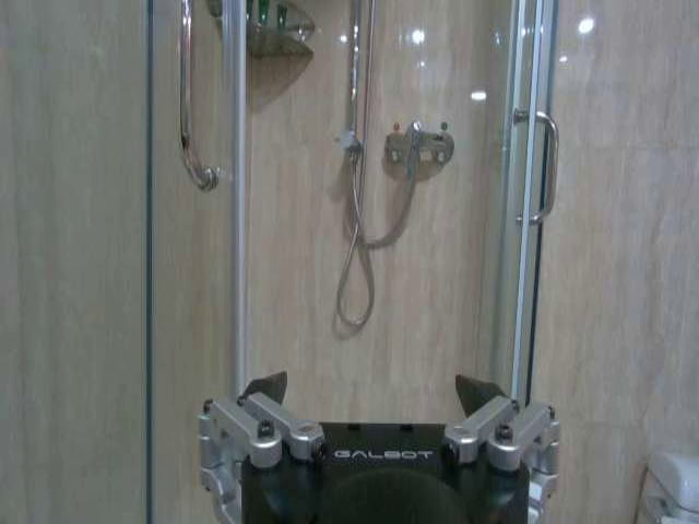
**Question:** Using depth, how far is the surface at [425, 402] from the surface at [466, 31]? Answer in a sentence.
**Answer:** From the surface at [425, 402] to the surface at [466, 31] it is 814 mm.

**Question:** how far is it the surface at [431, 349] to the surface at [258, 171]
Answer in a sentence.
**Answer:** distance from the surface at [431, 349] to the surface at [258, 171] is roughly 687 mm

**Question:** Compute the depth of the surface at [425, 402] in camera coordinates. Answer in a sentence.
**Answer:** Judging by eye, the surface at [425, 402] is 1036 mm from the camera.

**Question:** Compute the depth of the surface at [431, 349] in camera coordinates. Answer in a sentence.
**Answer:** The z-distance from the camera to the surface at [431, 349] is 1033 mm.

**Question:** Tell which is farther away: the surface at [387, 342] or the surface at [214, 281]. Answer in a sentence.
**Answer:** Of the surface at [387, 342] and the surface at [214, 281], the more remote from the camera is the surface at [387, 342].

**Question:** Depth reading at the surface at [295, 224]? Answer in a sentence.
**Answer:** Judging by eye, the surface at [295, 224] is 1121 mm from the camera.

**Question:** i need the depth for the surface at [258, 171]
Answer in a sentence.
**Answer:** Along the camera's viewing axis, the surface at [258, 171] is 1147 mm out.

